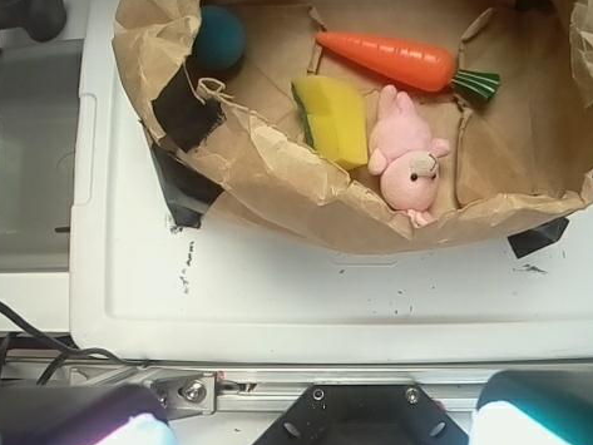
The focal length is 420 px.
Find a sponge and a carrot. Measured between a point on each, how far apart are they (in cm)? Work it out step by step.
Sponge: pixel (334, 120), depth ≈ 25.4 cm
Carrot: pixel (398, 59), depth ≈ 26.7 cm
Difference in the image plane ≈ 6.3 cm
Depth difference = 26.7 - 25.4 = 1.3 cm
Straight-line distance = √(difference in the image plane² + depth difference²) = √(6.3² + 1.3²) = 6.4 cm
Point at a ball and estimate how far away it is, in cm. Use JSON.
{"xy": [220, 35], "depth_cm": 25.9}
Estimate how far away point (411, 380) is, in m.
0.270
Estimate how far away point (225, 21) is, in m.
0.259
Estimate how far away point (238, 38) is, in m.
0.266
